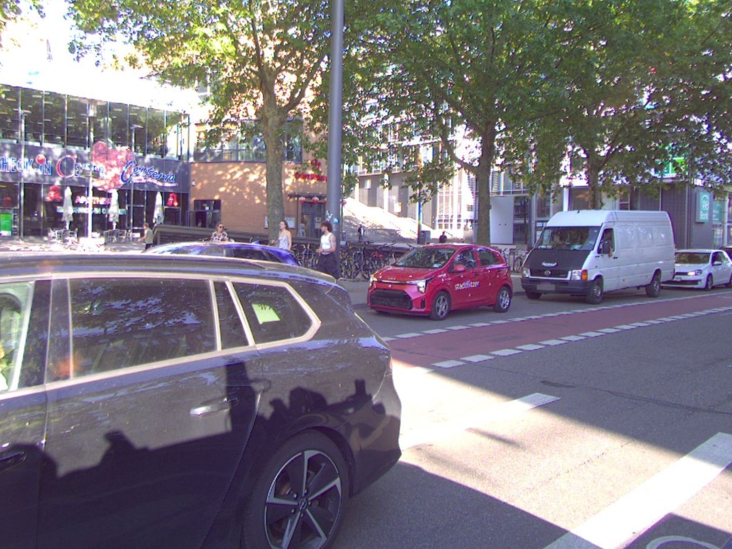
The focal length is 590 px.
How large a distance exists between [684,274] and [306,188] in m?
27.8

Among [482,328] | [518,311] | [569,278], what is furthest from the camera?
[569,278]

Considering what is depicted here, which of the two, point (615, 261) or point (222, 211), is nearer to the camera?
point (615, 261)

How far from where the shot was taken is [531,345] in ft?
30.1

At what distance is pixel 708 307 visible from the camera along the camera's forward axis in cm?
1560

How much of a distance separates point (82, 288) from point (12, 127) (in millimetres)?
41901

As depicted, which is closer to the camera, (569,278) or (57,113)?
(569,278)

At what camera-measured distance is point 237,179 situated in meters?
43.9

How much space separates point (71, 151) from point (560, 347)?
37.9m

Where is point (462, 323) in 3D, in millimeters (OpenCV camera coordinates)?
(1687, 842, 11141)

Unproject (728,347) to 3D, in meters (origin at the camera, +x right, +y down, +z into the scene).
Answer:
(5.17, 1.00, 9.59)

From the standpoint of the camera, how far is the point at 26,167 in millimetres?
35834

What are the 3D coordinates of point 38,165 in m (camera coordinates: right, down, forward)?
(-21.66, -6.89, 36.40)

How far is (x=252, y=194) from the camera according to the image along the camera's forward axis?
144ft

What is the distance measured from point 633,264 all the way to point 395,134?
16.1 meters

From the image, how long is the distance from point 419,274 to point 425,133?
67.5 ft

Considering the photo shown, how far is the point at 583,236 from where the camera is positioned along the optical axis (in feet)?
58.6

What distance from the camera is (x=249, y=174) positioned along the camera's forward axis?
144 feet

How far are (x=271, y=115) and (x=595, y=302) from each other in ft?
34.3

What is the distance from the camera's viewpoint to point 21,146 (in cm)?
3475

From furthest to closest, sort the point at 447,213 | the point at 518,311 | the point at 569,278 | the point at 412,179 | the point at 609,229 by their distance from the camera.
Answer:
the point at 447,213
the point at 412,179
the point at 609,229
the point at 569,278
the point at 518,311

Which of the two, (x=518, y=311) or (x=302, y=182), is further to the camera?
(x=302, y=182)

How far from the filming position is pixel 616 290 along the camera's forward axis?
20508mm
